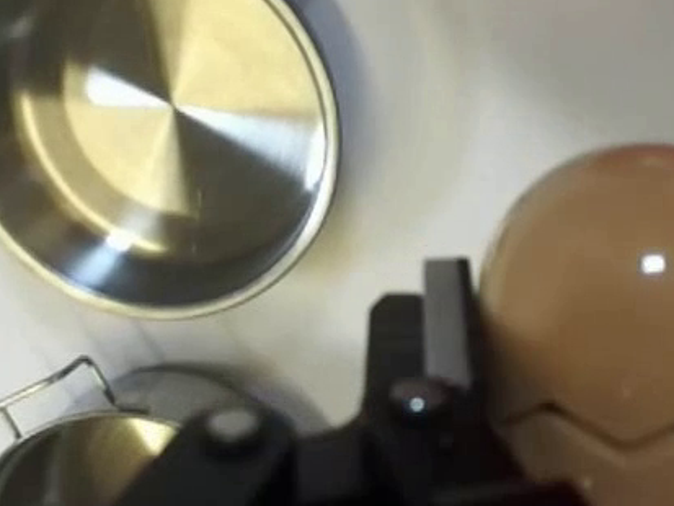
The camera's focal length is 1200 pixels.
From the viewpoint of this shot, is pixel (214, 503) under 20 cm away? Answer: yes
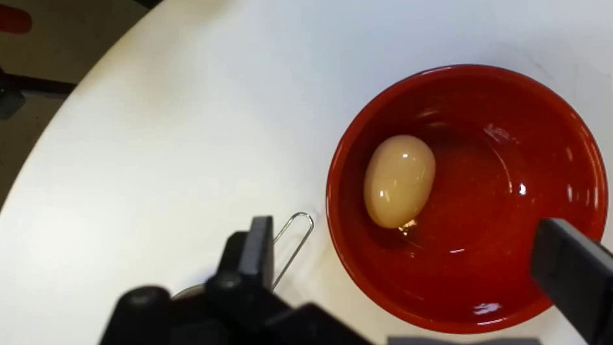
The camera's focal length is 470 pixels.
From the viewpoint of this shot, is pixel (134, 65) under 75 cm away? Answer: yes
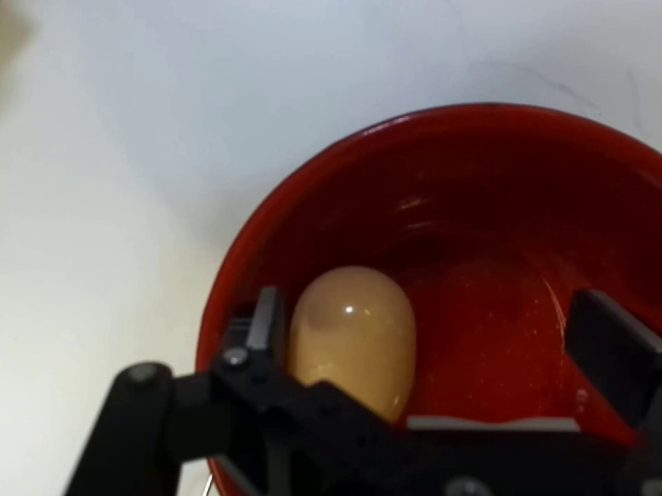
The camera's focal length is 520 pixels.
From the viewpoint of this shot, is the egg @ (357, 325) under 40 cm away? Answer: yes
